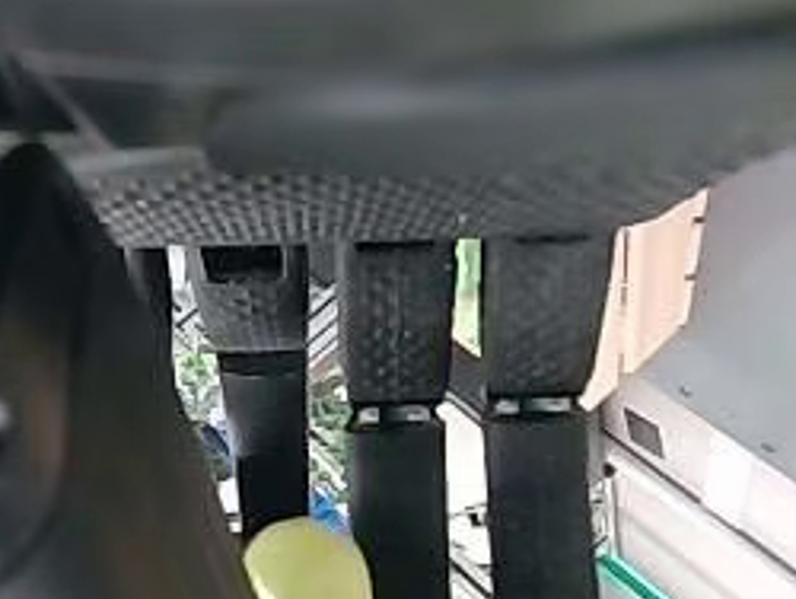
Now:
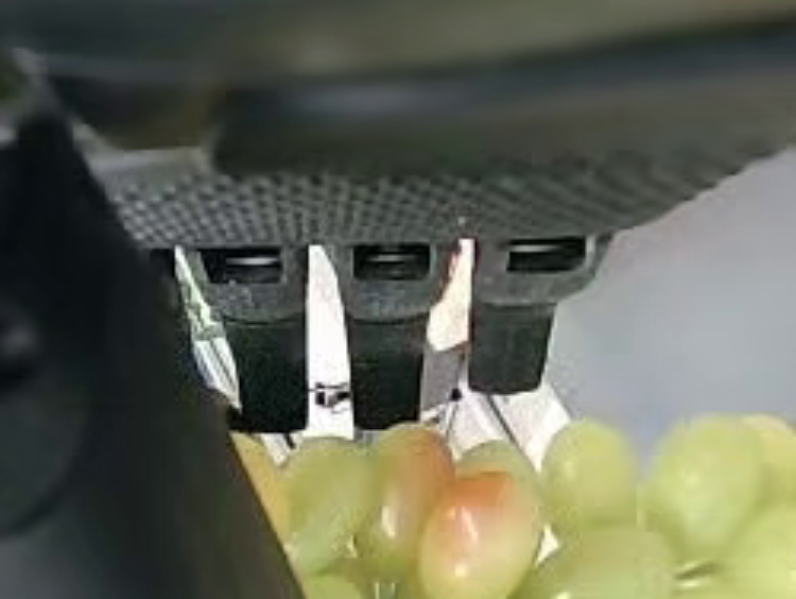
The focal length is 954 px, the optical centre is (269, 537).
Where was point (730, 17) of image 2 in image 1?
on the gripper
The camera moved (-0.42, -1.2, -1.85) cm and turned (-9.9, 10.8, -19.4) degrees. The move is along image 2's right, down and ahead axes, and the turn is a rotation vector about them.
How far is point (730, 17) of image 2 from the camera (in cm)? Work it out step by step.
Match in image 1: it moves with the camera, so can't triangulate
Estimated depth ≈ 5.3 cm
